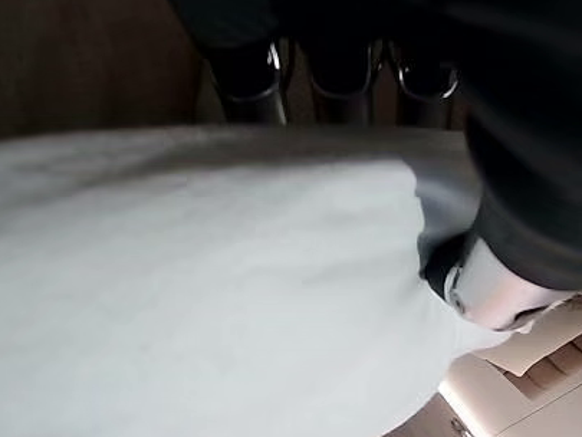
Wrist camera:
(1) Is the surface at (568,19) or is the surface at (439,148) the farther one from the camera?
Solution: the surface at (439,148)
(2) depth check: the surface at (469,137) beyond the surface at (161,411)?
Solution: no
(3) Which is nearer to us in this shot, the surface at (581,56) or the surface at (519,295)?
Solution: the surface at (581,56)
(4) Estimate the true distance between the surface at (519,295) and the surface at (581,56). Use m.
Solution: 0.054 m
